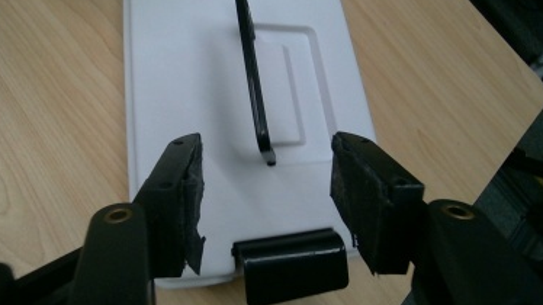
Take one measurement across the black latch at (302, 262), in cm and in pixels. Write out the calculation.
Physical size ~ 6.0 cm
Edges: (245, 275), (345, 253)
Size in the image = sqrt((345 - 245)**2 + (275 - 253)**2) = 102 px
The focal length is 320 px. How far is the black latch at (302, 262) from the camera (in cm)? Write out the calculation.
Depth = focal length * physical size / size in the image = 320 * 6.0 / 102 = 18.8 cm
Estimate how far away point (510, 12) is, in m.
1.39
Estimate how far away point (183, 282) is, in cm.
18.1
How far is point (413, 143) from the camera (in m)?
0.27
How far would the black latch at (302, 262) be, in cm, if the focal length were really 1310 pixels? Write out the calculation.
Depth = focal length * physical size / size in the image = 1310 * 6.0 / 102 = 77.1 cm
